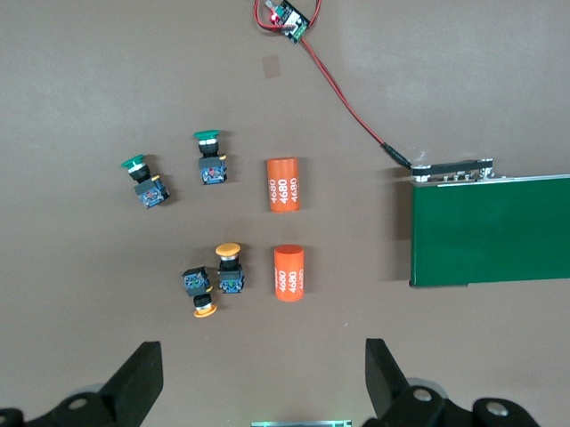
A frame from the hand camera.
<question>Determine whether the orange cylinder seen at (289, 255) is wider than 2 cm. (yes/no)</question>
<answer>yes</answer>
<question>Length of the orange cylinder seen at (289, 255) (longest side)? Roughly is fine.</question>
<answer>9 cm</answer>
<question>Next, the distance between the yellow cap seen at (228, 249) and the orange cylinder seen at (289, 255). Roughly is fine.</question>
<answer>10 cm</answer>
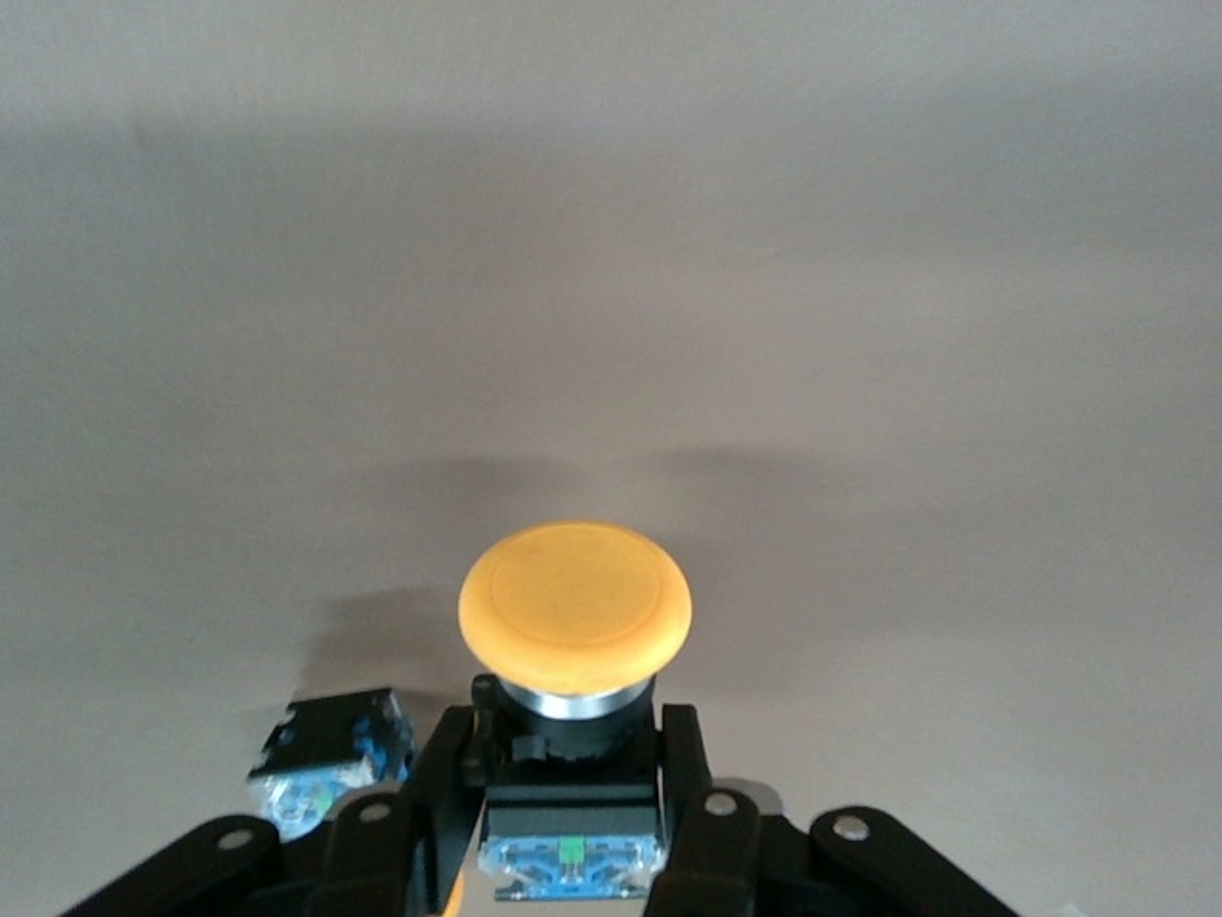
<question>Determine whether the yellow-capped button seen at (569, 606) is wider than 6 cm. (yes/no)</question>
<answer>no</answer>
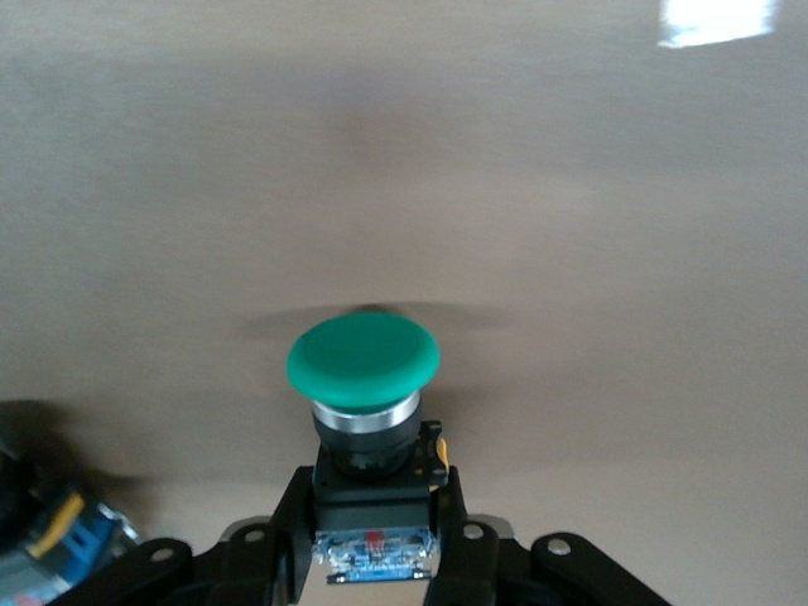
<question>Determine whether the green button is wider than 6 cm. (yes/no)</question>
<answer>no</answer>
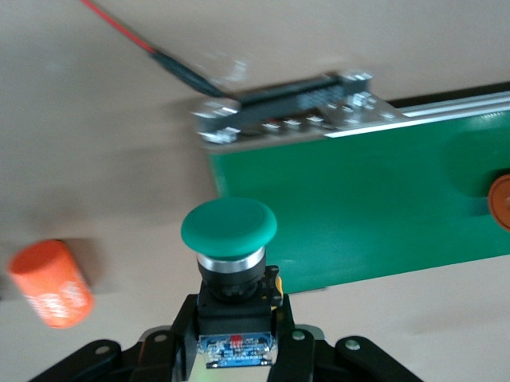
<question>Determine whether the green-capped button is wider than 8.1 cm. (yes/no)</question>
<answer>no</answer>
